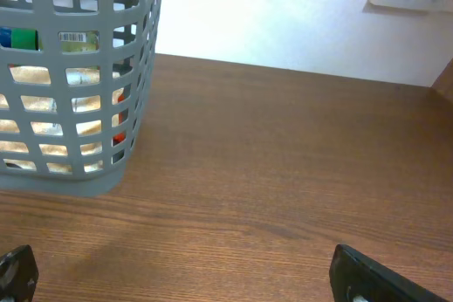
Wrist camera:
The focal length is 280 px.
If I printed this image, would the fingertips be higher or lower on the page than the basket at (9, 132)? Lower.
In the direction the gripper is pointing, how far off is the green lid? 26.3cm.
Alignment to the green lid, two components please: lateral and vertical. Left 17.6cm, up 6.0cm.
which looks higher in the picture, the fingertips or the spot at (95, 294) The fingertips.
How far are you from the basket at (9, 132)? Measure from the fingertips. 20.3cm.
